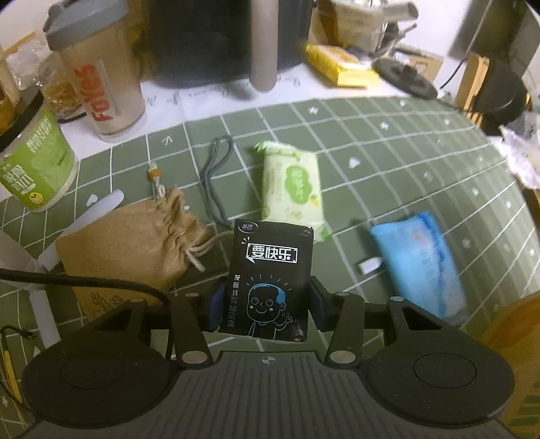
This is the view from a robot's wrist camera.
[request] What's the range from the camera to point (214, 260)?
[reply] Roughly 20.4 centimetres.
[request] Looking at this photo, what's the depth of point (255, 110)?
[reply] Roughly 30.1 centimetres.
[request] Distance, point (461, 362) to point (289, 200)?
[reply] Roughly 18.1 centimetres.
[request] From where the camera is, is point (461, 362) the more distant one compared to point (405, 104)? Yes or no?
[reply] No.
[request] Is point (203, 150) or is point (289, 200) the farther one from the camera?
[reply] Point (203, 150).
